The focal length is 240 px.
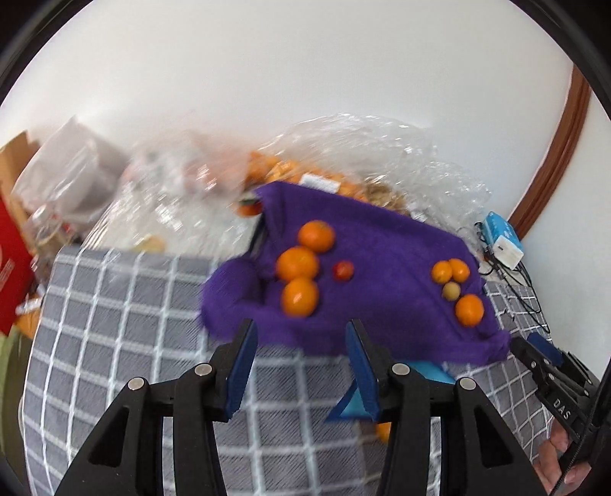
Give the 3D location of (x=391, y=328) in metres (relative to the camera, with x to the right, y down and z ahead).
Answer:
(0.096, 0.067, 0.231)

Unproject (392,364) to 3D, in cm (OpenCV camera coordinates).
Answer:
(3.4, 3.7, 7.8)

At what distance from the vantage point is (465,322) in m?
0.239

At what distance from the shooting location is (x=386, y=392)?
68mm

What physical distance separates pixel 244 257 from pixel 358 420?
0.174m

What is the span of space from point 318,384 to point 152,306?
16.9 centimetres

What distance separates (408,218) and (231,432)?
0.350 meters

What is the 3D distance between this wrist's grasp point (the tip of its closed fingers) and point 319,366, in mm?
86

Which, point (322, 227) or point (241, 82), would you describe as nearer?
point (322, 227)

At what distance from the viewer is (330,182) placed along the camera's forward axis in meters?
0.337

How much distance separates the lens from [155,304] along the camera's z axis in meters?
0.191

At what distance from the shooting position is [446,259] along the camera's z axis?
0.331 m

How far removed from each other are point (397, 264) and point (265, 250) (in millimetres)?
175

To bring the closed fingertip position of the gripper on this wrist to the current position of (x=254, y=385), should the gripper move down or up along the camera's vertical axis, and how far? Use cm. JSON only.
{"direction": "down", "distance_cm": 6.4}

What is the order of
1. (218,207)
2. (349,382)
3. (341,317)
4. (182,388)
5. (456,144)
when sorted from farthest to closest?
(456,144), (218,207), (341,317), (349,382), (182,388)

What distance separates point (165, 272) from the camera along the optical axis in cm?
21.1

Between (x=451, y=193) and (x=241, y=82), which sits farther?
(x=451, y=193)

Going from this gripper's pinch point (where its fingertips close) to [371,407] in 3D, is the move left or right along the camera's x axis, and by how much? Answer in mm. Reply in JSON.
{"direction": "right", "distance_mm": 24}

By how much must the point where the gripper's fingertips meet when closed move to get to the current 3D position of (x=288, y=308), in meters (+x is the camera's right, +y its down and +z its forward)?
(-0.011, 0.002, 0.070)

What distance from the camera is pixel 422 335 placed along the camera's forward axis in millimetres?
232

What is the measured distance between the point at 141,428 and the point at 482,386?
0.334m

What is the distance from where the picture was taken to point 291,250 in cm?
23.3

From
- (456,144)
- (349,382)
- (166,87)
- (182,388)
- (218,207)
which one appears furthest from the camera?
(456,144)

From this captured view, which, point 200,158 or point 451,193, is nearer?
point 200,158

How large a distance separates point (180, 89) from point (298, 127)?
23.7cm

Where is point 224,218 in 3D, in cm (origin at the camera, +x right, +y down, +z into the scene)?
(-8.8, -5.4, 25.4)

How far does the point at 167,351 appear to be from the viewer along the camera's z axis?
0.555ft
